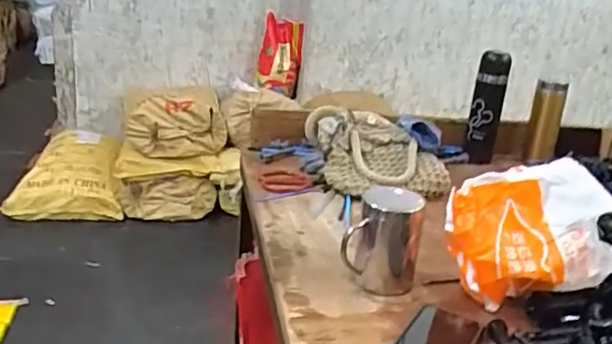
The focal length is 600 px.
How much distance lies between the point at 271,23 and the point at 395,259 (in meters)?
1.953

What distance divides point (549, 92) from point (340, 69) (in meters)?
1.537

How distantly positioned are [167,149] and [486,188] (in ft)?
5.861

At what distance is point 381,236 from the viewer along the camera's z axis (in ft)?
2.454

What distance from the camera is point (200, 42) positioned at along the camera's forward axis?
2713 millimetres

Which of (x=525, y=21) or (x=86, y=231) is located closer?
(x=86, y=231)

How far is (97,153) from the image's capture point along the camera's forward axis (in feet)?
8.089

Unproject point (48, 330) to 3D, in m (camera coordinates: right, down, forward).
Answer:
(-0.761, 0.469, 1.764)

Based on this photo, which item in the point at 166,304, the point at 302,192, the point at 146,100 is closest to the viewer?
the point at 302,192

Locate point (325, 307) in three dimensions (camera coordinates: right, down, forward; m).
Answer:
(0.023, 0.160, 0.708)

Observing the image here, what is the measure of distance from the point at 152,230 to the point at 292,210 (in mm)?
1556

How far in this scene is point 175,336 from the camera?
70.25 inches

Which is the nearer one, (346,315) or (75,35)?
(346,315)

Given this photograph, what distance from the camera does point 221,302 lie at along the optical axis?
6.710 feet

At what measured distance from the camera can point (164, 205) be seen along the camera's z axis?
237.1cm

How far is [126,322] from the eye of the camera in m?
1.975

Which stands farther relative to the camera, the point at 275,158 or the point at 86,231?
the point at 86,231

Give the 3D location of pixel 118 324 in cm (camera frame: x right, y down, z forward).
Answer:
(-61.8, 50.4, 196.6)

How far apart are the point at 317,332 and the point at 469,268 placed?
20.2 centimetres

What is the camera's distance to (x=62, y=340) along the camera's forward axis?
171.3 centimetres

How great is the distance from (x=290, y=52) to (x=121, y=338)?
4.701ft

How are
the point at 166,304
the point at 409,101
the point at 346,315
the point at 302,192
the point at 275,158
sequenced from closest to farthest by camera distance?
the point at 346,315 < the point at 302,192 < the point at 275,158 < the point at 166,304 < the point at 409,101

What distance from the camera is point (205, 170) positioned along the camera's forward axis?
7.750 ft
